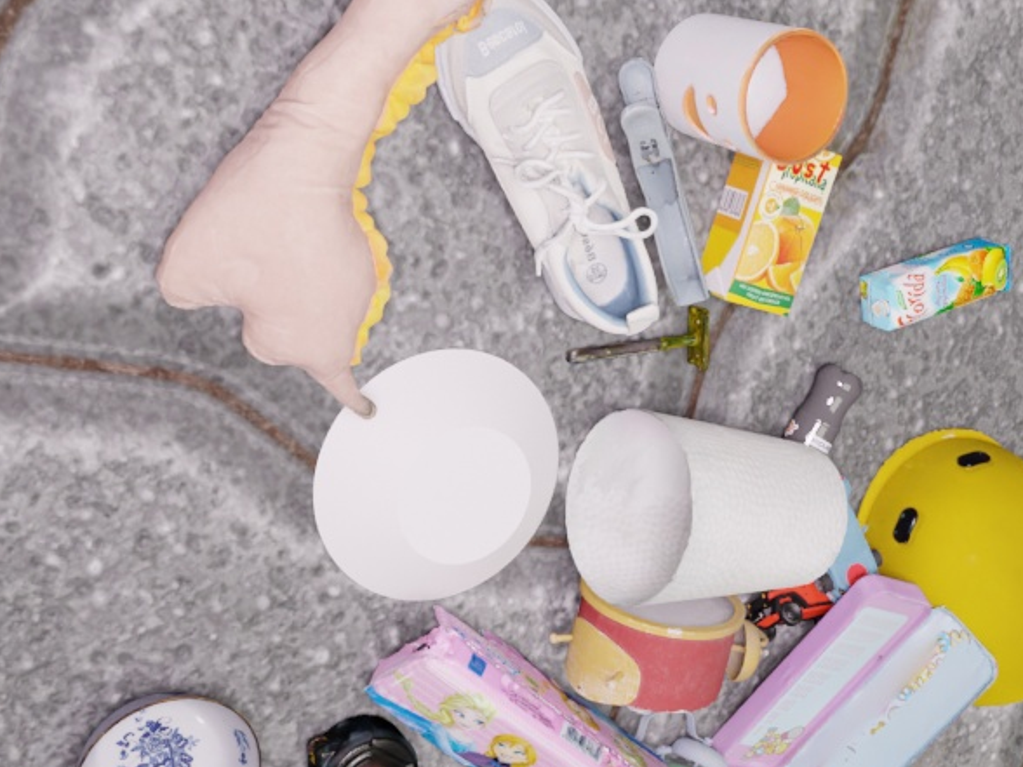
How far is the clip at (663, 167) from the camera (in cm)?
103.2
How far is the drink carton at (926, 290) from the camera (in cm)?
120.8
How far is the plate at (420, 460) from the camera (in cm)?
103.2
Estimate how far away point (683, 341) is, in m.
1.073
